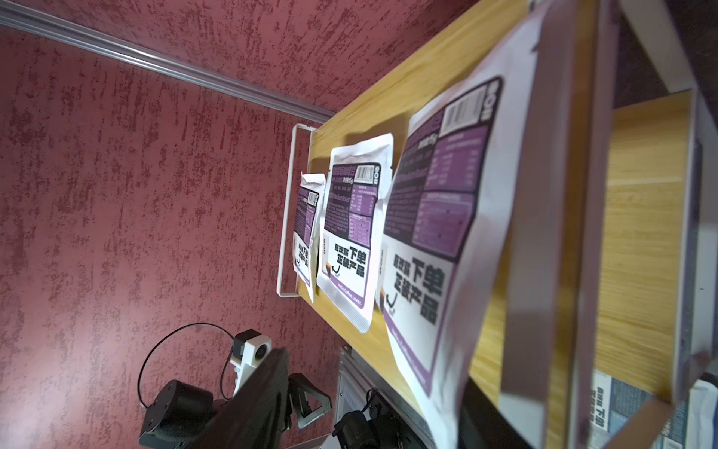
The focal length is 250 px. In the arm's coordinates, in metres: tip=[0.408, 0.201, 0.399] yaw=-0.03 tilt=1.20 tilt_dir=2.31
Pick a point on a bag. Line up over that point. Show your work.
Bag: pixel (360, 164)
Going straight down, the gripper lands at: (598, 329)
Error right in the image ≈ -0.056 m
Error up in the image ≈ 0.111 m
Image right, in the arm's axes = (cos(yaw), sin(yaw)) = (cos(-0.03), sin(-0.03)) = (1.000, -0.030)
Image up, in the arm's axes = (-sin(yaw), cos(yaw)) = (0.030, 1.000)
Move = error right · image right + error up · image up = -0.056 · (1.000, -0.030) + 0.111 · (0.030, 1.000) = (-0.053, 0.113) m
New position = tip + move = (0.408, 0.201) + (-0.053, 0.113) = (0.355, 0.314) m
Distance to move = √((-0.053)² + 0.113²) = 0.125 m
Lined up to begin with (within 0.02 m)? 0.125 ≥ 0.02, so no
